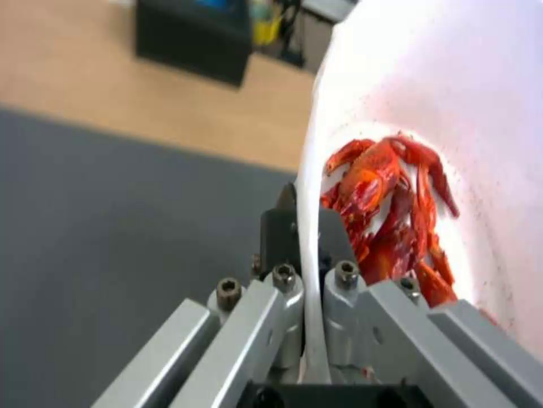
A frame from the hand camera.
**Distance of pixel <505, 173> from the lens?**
The depth is 7.9 inches.

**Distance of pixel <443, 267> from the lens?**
The depth is 7.6 inches.

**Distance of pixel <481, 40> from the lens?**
The depth is 7.1 inches.

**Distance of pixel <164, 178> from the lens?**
The depth is 15.9 inches.

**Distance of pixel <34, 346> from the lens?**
The depth is 10.6 inches.

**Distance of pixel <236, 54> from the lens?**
The depth is 20.3 inches.

